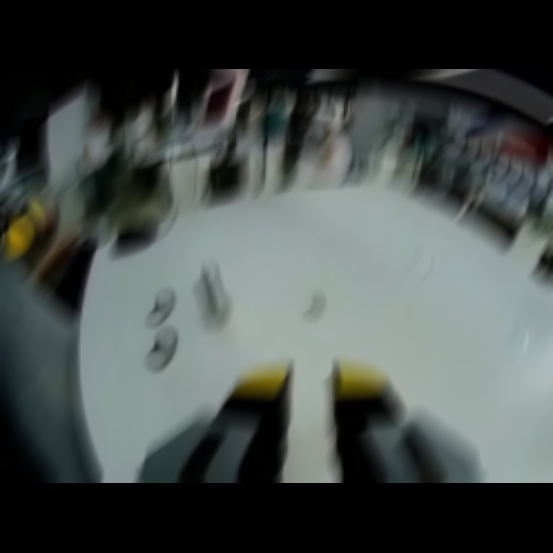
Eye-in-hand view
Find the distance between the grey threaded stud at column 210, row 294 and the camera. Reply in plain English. Its depth is about 22.0cm.
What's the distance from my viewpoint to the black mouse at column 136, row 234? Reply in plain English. Its depth is about 37.4cm.
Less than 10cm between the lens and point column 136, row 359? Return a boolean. false
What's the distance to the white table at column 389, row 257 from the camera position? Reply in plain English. Maybe 35.0cm.
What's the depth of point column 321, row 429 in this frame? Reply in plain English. Depth: 15.1cm.
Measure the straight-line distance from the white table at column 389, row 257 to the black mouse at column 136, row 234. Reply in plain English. Best guess: 51.2cm.
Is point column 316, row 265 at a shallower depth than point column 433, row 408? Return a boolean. false
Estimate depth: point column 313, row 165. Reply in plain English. Somewhere near 191.3cm.
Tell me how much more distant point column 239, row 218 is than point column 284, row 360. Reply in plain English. 24.8cm.
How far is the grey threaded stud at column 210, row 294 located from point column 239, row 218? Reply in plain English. That's roughly 28.1cm.
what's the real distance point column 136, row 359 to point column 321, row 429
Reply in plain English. 21.7cm or so.
